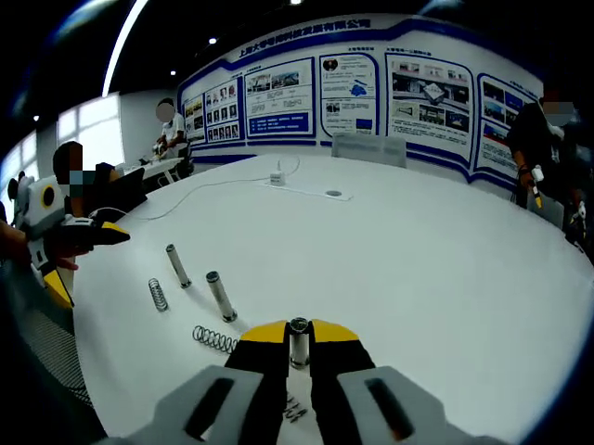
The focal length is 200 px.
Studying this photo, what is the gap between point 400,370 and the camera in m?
0.118

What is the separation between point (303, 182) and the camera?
57.5 centimetres

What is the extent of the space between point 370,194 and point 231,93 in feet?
10.468

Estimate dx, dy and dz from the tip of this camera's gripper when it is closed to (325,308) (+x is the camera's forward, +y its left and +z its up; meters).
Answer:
(0.062, -0.021, -0.018)

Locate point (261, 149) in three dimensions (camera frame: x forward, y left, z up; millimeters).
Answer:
(2713, 584, 1204)

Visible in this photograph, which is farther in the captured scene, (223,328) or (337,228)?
(337,228)

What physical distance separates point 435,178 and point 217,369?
967 mm

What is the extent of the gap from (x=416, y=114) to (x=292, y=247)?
2.017 metres

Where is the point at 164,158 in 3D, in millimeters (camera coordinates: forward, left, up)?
(2120, 1888, 995)

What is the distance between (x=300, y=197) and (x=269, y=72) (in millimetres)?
2614

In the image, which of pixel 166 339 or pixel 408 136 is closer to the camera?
pixel 166 339

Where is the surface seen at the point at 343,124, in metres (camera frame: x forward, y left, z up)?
(1.924, -0.483, 1.180)

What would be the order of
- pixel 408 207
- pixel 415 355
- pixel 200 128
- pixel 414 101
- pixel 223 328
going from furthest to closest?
pixel 200 128, pixel 414 101, pixel 408 207, pixel 223 328, pixel 415 355

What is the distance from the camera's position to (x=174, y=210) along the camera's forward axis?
43.3 centimetres

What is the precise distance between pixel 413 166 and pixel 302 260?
78.92 inches

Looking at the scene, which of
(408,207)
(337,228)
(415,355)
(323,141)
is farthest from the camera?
(323,141)

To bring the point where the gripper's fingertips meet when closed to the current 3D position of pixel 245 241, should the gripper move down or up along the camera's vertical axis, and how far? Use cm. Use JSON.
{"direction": "up", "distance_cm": 4.4}

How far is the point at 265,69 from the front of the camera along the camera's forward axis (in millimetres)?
2004

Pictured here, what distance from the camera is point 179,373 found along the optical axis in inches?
4.45

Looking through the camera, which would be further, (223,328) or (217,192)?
(217,192)

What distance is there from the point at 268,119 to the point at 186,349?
2817mm

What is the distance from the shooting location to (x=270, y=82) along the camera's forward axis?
2075mm

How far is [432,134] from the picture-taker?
4.733 ft

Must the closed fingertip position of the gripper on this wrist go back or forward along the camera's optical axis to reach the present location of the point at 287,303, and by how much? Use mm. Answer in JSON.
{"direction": "forward", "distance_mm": 69}

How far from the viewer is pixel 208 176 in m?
0.734

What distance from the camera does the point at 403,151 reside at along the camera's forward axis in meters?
0.929

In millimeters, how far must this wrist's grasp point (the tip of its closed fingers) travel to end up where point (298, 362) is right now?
41
